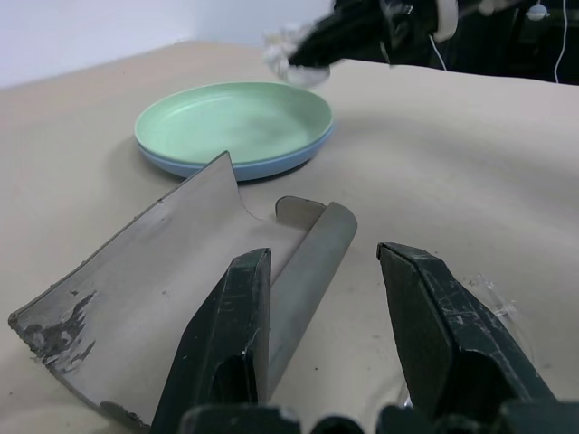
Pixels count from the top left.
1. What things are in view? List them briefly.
Stacked plates, a grey dustpan-like object, black gripper fingers, another robot arm, crumpled clear plastic, a table
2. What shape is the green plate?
The green plate is round.
3. what depth is the spot at pixel (481, 207) at
Give it in centimetres. Return JSON.
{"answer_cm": 26.0}
4. Compare the depth of the light blue plate at (244, 167) and the spot at pixel (423, 155). Which is farther? Return JSON.
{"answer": "spot at pixel (423, 155)"}
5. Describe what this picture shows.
A robot gripper is over a pale table with a worn grey dustpan-like object and stacked green and blue plates, while another dark arm holds something white and crumpled above them.
